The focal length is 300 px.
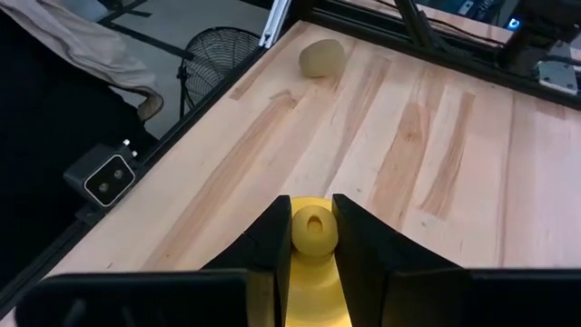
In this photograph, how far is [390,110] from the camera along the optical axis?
1.347 ft

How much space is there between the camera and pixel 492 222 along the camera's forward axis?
0.316 m

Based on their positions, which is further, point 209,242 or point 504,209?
point 504,209

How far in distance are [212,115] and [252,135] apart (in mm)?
63

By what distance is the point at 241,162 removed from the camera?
0.345 m

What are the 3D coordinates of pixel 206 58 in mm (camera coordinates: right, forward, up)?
(-300, 1071, 370)

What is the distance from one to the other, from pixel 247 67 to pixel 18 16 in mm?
266

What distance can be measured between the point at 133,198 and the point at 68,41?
213 millimetres

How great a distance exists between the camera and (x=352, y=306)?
0.085m

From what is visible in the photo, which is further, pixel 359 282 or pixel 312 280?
pixel 312 280

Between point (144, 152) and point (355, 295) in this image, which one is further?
point (144, 152)

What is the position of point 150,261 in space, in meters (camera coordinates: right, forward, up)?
(-0.129, 0.273, -0.094)

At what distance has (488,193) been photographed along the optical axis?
338 millimetres

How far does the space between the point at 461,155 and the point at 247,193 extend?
0.270 metres

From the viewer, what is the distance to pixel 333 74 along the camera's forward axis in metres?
0.445

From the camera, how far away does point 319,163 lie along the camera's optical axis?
35.0 cm

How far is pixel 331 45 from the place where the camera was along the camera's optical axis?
41.8 cm

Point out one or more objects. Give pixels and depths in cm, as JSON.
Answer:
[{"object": "yellow cap", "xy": [312, 230], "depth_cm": 9.6}, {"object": "kiwi", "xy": [321, 55], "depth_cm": 41.8}]
